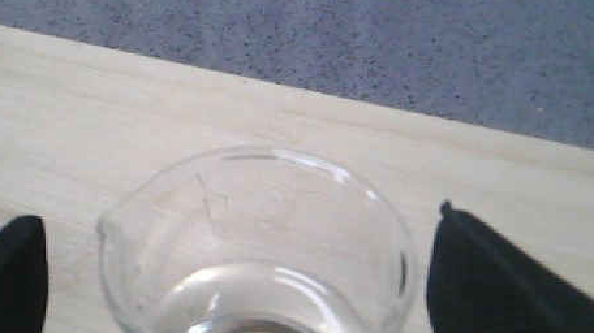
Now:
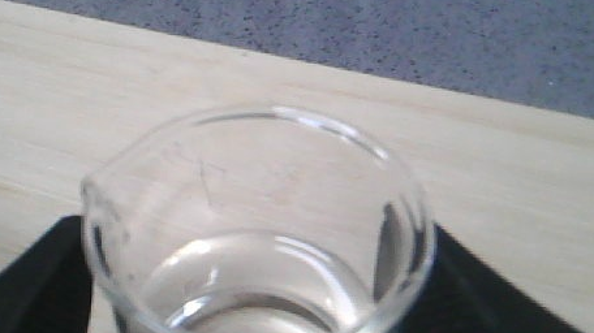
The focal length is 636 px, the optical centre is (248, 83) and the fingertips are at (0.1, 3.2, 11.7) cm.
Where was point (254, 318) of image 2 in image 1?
out of view
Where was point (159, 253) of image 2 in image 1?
[166, 279]
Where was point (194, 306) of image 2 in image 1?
[198, 331]
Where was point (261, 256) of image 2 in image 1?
[260, 284]
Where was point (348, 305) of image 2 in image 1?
[341, 330]
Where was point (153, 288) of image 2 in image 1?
[160, 315]
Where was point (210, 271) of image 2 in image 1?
[213, 296]
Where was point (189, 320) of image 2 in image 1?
out of view
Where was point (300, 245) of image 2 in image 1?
[297, 275]
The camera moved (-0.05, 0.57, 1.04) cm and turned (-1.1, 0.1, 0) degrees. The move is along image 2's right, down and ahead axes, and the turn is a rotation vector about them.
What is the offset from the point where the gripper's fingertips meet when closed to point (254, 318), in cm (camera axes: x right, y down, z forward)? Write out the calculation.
Match in image 1: out of view, so can't triangulate
Depth by eye ≈ 12.8 cm
Right of the camera = (x - centre x) × depth / focal length = (254 - 248) × 12.8 / 636 = 0.1 cm
Down from the camera = (y - centre y) × depth / focal length = (318 - 83) × 12.8 / 636 = 4.7 cm
From the fingertips = (right, down, depth) - fingertips = (0.1, 4.7, 12.8) - (0.1, 3.2, 11.7) = (0.0, 1.5, 1.1) cm
If I closed now, would that point be between the fingertips? maybe
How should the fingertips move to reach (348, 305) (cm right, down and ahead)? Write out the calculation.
Match in image 1: (341, 330)
Lens distortion: small
Without the rotation = (341, 330) rotated by (1.1, -0.1, 0) degrees = (339, 316)
Disparity in y = 316 - 305 = 11 px
Pixels from centre = 316 - 83 = 233 px
Depth = (focal length × move down - pixels from centre × move ahead) / disparity = (636 × 0.57 - 233 × 1.04) / 11 = (362.52 - 242.32) / 11 = 120.2 / 11 = 10.9 cm
Right of the camera = (x - centre x) × depth / focal length = (348 - 248) × 10.9 / 636 = 1.7 cm
Down from the camera = (y - centre y) × depth / focal length = (305 - 83) × 10.9 / 636 = 3.8 cm
From the fingertips = (right, down, depth) - fingertips = (1.7, 3.8, 10.9) - (0.1, 3.2, 11.7) = (1.6, 0.6, -0.8) cm
If I closed now, would that point be between the fingertips? yes
